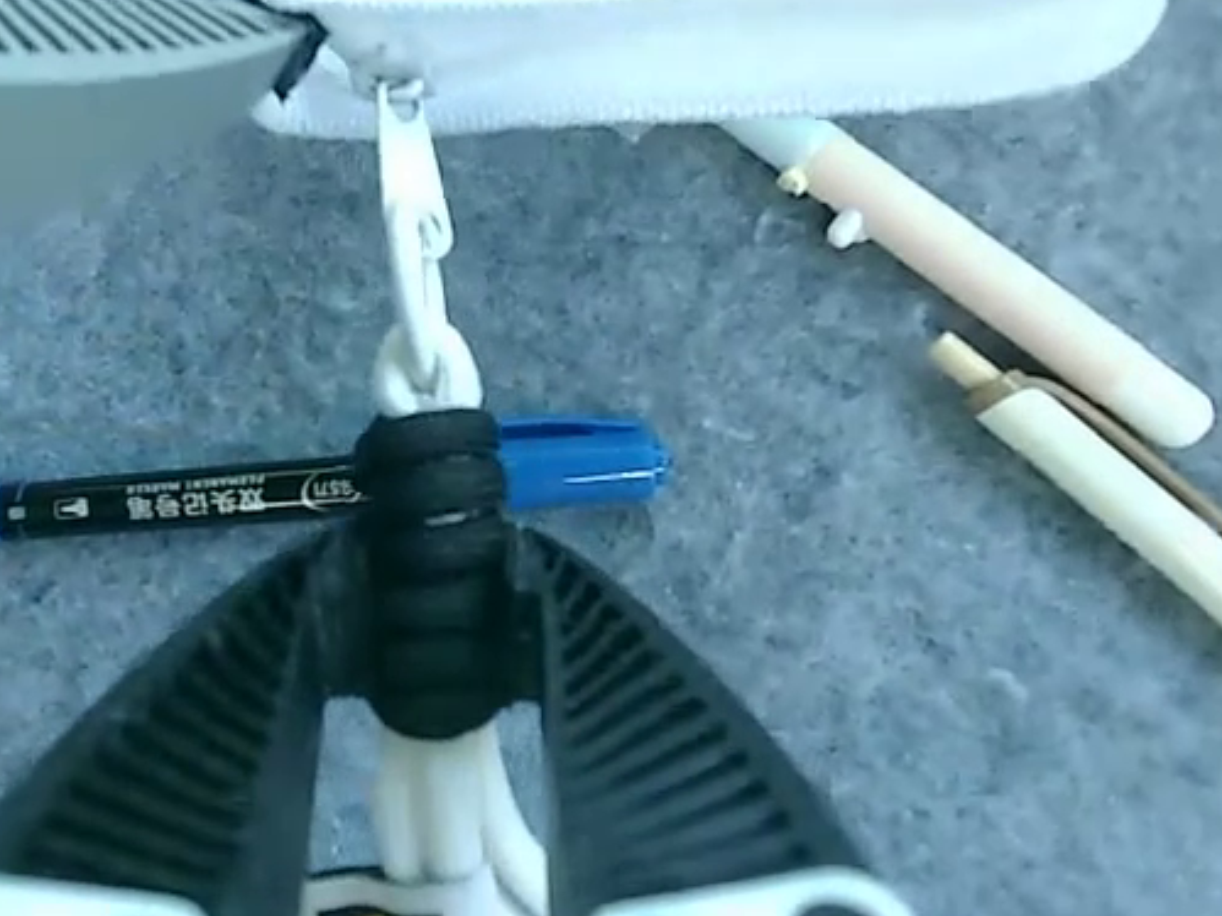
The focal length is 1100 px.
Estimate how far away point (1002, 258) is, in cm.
18.6
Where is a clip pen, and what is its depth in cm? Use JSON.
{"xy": [1144, 503], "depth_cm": 17.8}
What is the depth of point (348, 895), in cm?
12.8
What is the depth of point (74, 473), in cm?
19.3
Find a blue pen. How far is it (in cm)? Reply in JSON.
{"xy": [564, 459], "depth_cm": 18.2}
